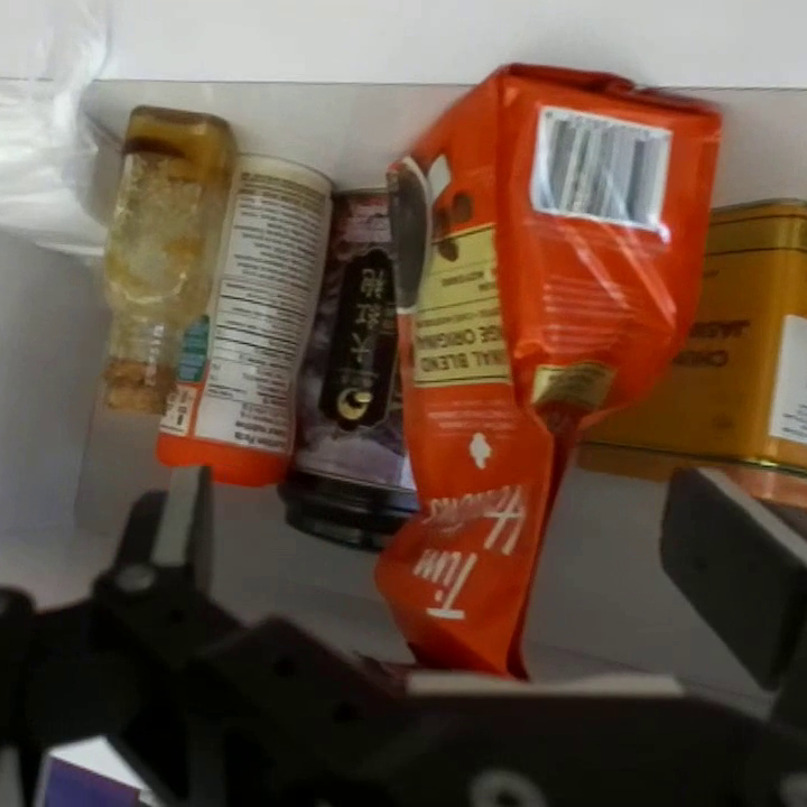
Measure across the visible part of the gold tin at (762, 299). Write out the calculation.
Actual size ≈ 9.9 cm
Opposite edges: (734, 463), (780, 199)
Size in the image = √((780 - 734)² + (463 - 199)²) = 268 px
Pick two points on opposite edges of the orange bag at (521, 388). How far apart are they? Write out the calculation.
Actual size ≈ 18.2 cm
Opposite edges: (481, 673), (566, 69)
Size in the image = √((566 - 481)² + (673 - 69)²) = 610 px
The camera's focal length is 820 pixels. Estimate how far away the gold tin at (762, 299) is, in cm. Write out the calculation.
Distance = focal length × actual size / size in the image = 820 × 9.9 / 268 = 30.3 cm
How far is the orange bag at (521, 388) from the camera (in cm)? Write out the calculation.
Distance = focal length × actual size / size in the image = 820 × 18.2 / 610 = 24.5 cm
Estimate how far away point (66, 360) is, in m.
0.485
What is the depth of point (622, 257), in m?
0.235
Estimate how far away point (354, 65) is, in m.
0.272
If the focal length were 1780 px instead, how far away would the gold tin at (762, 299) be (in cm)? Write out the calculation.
Distance = focal length × actual size / size in the image = 1780 × 9.9 / 268 = 65.8 cm
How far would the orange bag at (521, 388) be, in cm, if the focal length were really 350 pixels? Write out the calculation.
Distance = focal length × actual size / size in the image = 350 × 18.2 / 610 = 10.4 cm
